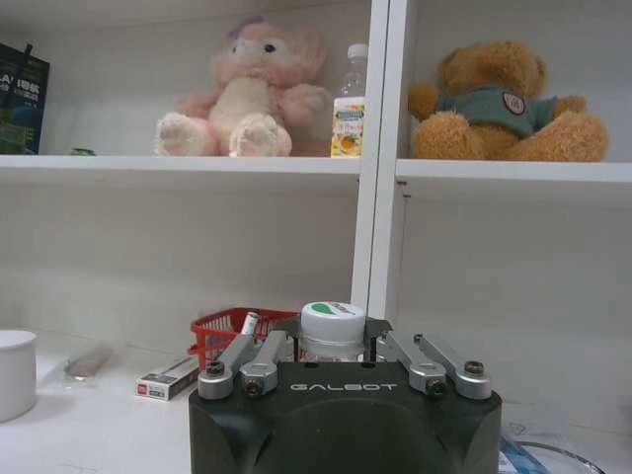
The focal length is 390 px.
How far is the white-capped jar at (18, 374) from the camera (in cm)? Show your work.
True span: about 10.5 cm
Endpoints: (18, 331), (18, 415)
Span in the image = 415 - 331 = 84 px
Distance from the camera = focal length * true span / span in the image = 390 * 10.5 / 84 = 48.8 cm
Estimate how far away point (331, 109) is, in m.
0.595
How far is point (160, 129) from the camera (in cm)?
51.4
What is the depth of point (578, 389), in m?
0.575
